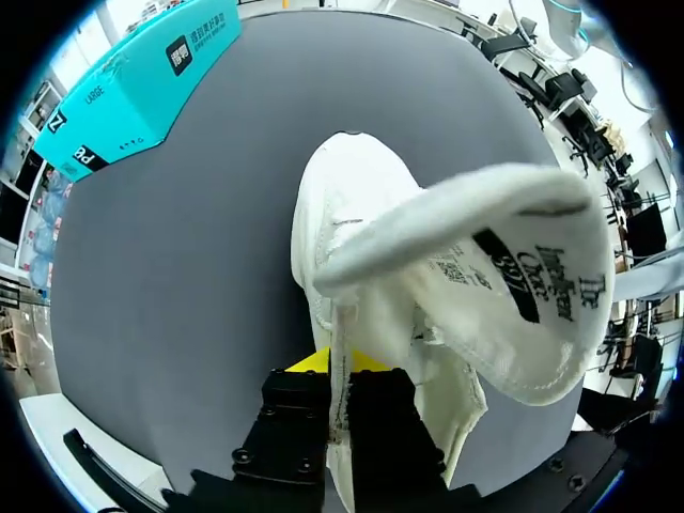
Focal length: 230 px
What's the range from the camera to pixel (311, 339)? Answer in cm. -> 16.7
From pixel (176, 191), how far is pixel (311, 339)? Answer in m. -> 0.200
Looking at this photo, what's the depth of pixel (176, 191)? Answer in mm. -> 183
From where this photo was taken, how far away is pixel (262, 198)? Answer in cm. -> 18.8
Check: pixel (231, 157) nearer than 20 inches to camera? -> yes
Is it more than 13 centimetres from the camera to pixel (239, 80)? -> yes
